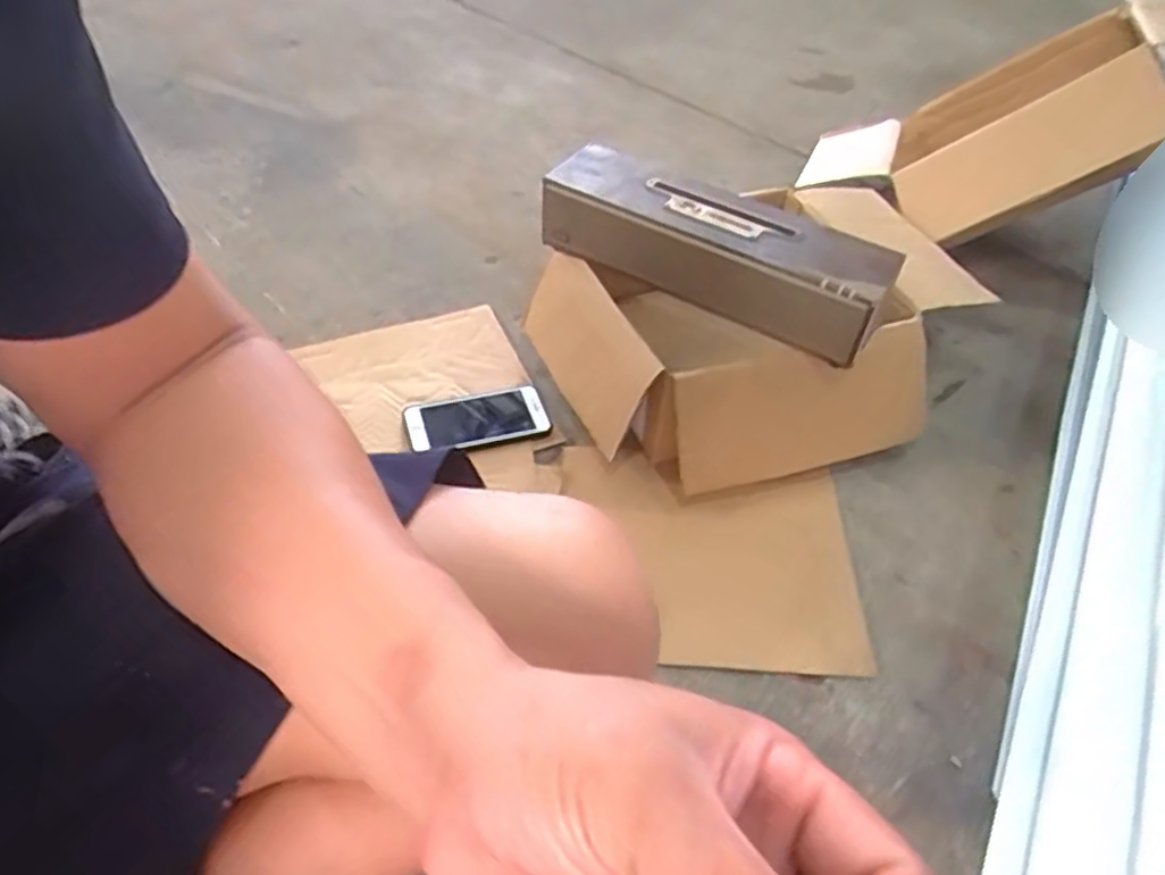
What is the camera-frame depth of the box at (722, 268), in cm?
84.0
